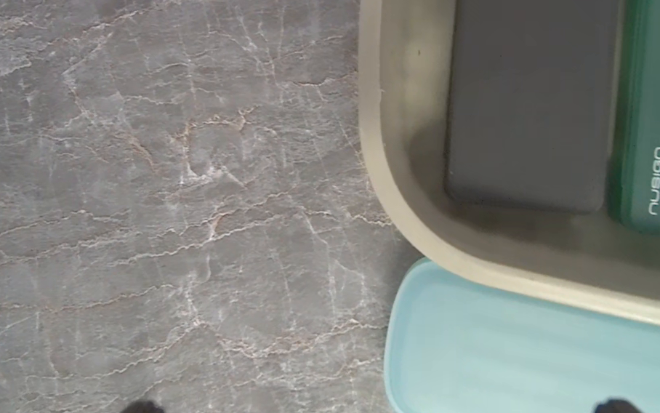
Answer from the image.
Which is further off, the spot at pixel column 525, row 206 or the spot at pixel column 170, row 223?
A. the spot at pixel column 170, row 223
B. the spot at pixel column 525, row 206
A.
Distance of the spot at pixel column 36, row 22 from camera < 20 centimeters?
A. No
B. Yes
A.
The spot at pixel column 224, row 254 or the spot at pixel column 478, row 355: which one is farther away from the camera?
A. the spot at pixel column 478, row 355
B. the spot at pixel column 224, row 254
B.
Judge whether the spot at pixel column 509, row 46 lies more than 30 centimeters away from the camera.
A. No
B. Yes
A.
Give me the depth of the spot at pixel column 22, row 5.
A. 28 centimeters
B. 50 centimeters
A.
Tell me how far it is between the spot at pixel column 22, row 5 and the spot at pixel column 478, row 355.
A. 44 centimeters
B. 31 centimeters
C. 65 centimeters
B.
